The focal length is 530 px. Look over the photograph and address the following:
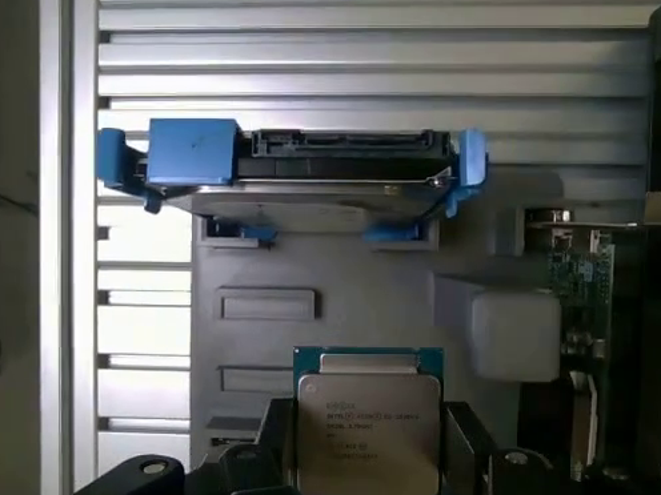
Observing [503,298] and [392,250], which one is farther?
[392,250]

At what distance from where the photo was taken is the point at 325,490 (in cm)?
13.7

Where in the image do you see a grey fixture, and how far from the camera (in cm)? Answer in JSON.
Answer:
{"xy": [352, 276], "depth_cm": 30.7}

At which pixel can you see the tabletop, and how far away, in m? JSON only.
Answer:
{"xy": [365, 49], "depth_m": 0.316}

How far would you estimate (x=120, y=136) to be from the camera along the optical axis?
153mm

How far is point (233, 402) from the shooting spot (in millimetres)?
306

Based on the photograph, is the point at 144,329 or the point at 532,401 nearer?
the point at 532,401

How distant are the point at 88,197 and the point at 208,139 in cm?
20.0

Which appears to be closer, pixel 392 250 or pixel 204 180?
pixel 204 180

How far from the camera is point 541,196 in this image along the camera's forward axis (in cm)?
30.8

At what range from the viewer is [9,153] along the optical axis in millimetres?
1142

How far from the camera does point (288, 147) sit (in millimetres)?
162

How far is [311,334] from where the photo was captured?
1.003ft

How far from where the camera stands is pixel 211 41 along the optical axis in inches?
12.65

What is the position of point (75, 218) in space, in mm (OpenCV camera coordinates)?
(-158, -18, 323)

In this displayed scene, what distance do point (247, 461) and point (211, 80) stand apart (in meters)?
0.27

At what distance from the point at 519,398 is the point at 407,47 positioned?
21.5 cm

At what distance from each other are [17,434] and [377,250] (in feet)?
3.93

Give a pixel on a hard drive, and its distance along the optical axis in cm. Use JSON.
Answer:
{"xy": [297, 168], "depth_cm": 16.1}

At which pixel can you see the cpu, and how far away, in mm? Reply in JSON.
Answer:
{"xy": [369, 429], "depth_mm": 138}

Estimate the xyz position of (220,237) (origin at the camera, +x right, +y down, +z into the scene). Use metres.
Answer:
(-0.060, -0.005, 0.288)
